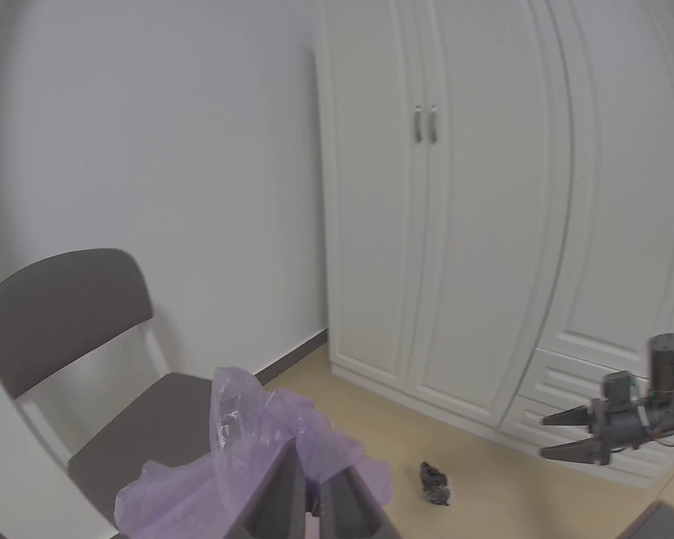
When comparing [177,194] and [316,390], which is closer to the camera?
[177,194]

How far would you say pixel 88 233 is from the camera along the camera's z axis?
1.617ft

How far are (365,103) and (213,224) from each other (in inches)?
26.15

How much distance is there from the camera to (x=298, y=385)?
3.663 feet

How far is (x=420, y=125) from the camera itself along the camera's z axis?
71.2 cm

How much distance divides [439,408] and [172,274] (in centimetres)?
111.1

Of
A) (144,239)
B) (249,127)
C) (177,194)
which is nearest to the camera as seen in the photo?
(144,239)

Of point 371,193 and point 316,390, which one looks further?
point 316,390

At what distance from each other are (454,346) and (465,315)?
122 mm

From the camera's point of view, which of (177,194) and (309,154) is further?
(309,154)

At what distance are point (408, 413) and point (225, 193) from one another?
3.743 ft

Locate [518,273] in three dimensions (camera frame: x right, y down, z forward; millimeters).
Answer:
(519, -4, 643)

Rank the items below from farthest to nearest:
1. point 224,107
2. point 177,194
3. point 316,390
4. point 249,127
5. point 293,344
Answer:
point 293,344
point 316,390
point 249,127
point 224,107
point 177,194

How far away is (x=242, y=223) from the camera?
0.929 meters

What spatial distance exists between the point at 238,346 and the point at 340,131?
3.051 feet

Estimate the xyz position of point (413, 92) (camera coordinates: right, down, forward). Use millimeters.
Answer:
(242, -545, 691)

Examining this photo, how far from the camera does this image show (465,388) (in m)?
0.798

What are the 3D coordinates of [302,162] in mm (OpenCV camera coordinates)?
(-154, -506, 1150)

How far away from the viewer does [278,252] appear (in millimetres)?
1100

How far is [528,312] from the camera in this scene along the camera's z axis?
2.106ft

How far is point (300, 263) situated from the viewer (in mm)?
1228

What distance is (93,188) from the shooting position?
0.490 m

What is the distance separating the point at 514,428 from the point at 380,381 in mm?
569
